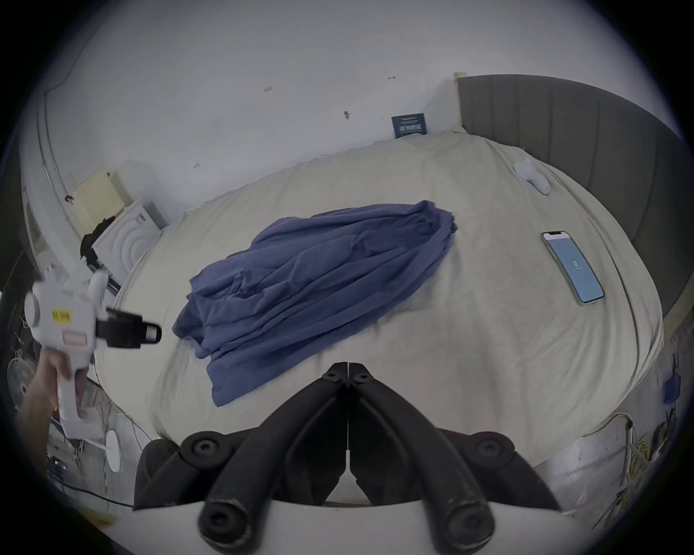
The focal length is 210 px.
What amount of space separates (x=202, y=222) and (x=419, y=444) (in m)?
1.002

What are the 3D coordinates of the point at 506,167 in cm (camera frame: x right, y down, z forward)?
(42.0, -29.0, 38.0)

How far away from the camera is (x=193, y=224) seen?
0.794 meters

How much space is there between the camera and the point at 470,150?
0.499m

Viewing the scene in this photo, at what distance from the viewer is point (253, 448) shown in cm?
4.3

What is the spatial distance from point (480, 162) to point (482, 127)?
14.98 inches

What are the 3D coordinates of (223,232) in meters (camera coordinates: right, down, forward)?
(-0.387, -0.143, 0.559)

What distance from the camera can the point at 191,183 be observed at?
1.036 metres

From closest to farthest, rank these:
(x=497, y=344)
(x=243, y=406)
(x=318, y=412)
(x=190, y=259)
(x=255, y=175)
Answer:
(x=318, y=412) < (x=497, y=344) < (x=243, y=406) < (x=190, y=259) < (x=255, y=175)

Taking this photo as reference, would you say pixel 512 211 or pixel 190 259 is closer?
pixel 512 211

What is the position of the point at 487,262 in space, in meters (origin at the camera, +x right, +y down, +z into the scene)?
(0.197, -0.022, 0.244)

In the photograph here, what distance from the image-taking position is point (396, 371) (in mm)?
196

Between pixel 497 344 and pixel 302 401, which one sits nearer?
pixel 302 401

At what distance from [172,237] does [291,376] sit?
1.069 metres

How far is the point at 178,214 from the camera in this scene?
120.4 centimetres

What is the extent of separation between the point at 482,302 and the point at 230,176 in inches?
54.24

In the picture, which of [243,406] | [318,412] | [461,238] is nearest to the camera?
[318,412]

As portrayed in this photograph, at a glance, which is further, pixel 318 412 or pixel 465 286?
pixel 465 286

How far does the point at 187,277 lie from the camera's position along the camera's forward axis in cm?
44.5

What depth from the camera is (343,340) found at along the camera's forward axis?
0.236 m

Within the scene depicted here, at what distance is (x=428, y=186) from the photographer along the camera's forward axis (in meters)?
0.401

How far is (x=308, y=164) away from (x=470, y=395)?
0.953 meters

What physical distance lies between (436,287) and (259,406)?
0.873ft
